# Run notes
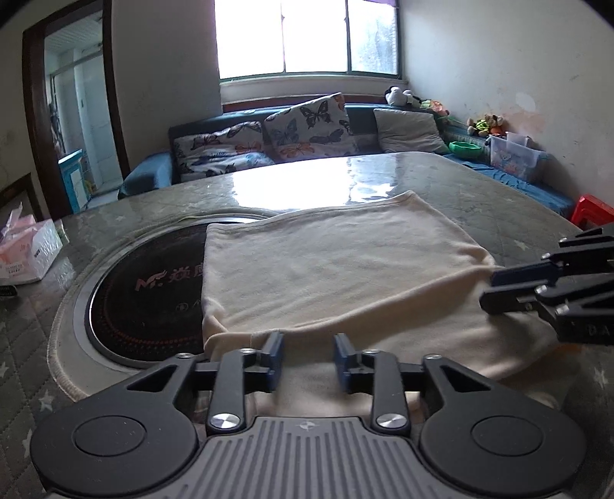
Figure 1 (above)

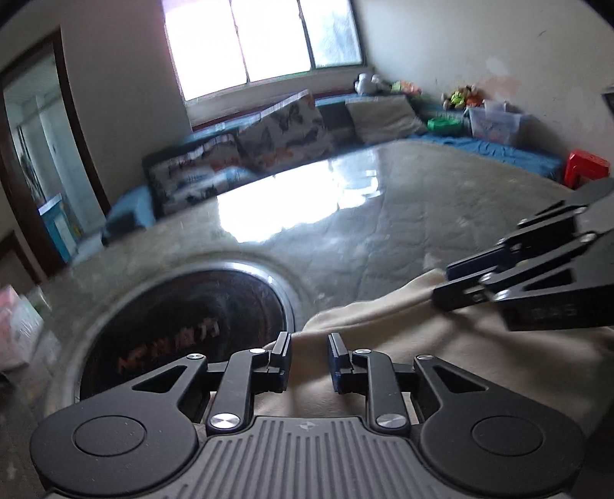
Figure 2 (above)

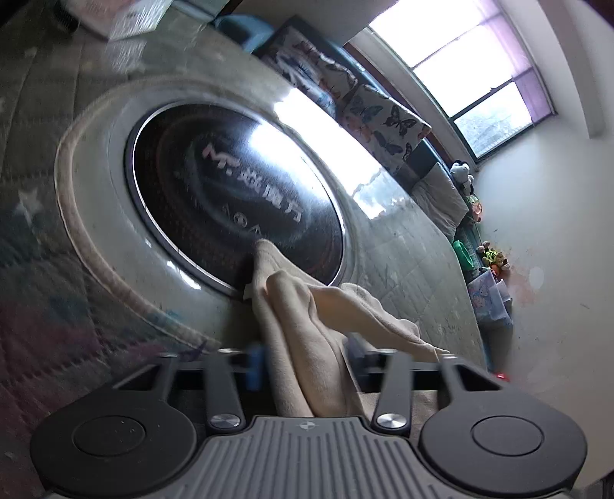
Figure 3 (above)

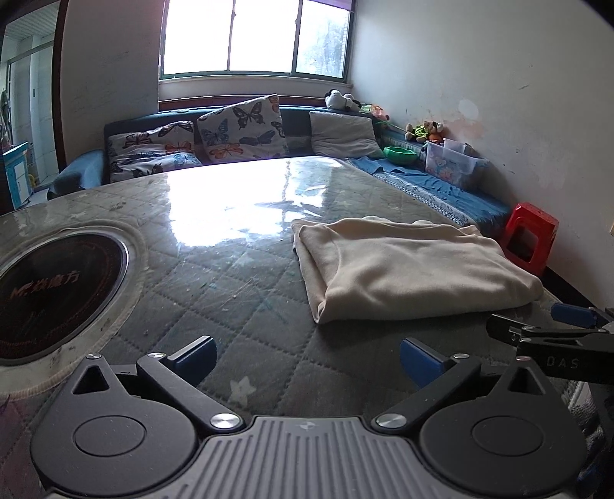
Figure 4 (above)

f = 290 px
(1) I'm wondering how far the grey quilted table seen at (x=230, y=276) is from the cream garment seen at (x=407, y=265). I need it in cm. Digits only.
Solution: 17.3
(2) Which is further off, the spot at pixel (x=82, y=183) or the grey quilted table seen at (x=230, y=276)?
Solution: spot at pixel (x=82, y=183)
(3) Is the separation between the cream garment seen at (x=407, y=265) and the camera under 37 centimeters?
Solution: Yes.
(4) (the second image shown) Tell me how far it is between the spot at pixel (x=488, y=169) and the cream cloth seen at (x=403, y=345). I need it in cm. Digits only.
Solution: 43.3
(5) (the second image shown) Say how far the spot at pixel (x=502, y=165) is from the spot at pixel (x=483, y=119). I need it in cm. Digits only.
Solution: 166.5
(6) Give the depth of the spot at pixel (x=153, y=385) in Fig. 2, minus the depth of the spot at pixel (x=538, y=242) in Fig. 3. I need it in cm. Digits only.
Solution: -183.4
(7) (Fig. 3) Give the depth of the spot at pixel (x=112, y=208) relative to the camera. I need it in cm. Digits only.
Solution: 14.1
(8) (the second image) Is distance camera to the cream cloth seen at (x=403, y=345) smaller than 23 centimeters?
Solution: Yes.
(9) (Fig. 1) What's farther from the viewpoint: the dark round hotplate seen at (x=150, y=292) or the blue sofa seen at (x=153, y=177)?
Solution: blue sofa
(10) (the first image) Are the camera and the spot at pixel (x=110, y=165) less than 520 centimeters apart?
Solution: Yes.
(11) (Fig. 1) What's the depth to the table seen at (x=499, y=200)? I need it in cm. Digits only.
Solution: 41.9
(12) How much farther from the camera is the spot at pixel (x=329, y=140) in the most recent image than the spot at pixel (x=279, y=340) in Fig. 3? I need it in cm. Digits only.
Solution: 197.8
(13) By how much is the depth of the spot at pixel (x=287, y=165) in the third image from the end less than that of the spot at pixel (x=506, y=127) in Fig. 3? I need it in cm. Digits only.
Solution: 61.1
